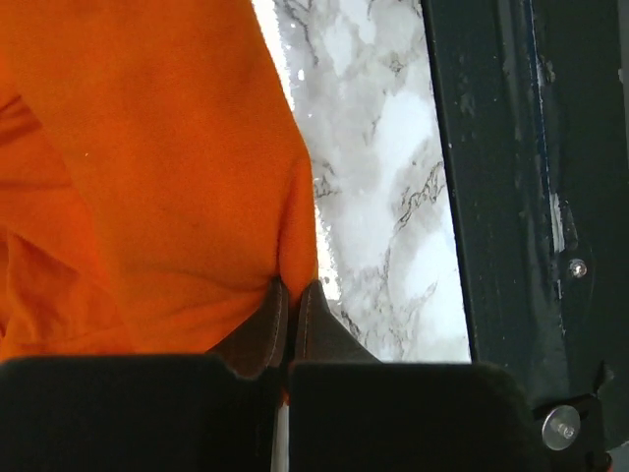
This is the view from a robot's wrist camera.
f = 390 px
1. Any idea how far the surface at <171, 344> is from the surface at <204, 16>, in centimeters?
12.0 centimeters
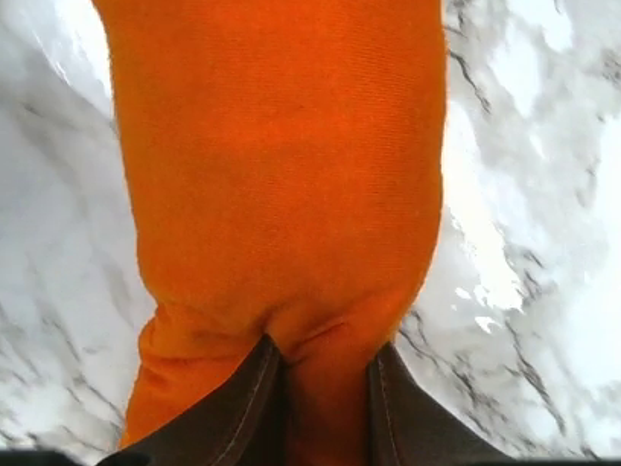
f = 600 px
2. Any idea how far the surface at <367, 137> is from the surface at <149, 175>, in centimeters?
4.8 centimeters
